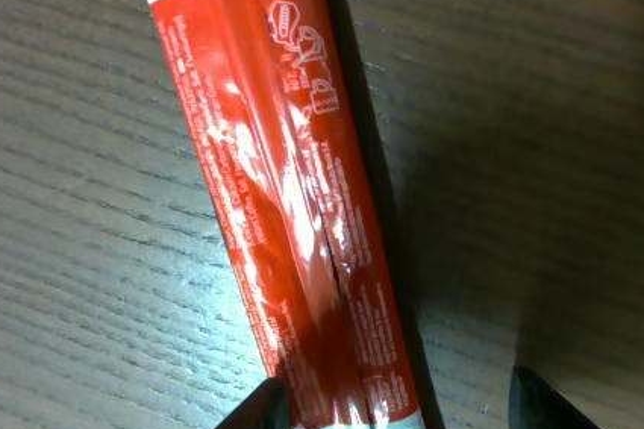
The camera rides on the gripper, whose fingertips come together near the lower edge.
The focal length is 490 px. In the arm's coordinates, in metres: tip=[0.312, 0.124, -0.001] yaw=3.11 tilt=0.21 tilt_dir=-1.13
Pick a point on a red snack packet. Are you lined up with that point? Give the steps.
Red snack packet: at (241, 12)
Going straight down, the gripper lands at: (386, 410)
Error right in the image: about -0.024 m
Error up in the image: about 0.073 m
Image right, in the arm's axes = (cos(yaw), sin(yaw)) = (cos(3.11), sin(3.11)) = (-1.000, 0.032)
Image up, in the arm's axes = (-sin(yaw), cos(yaw)) = (-0.032, -1.000)
Move = error right * image right + error up * image up = -0.024 * (-1.000, 0.032) + 0.073 * (-0.032, -1.000) = (0.022, -0.074) m
Goal = tip + move = (0.312, 0.124) + (0.022, -0.074) = (0.334, 0.050) m
Length of the move = sqrt(0.022^2 + (-0.074)^2) = 0.077 m
Lined up (within 0.02 m)? 0.077 >= 0.02, so no
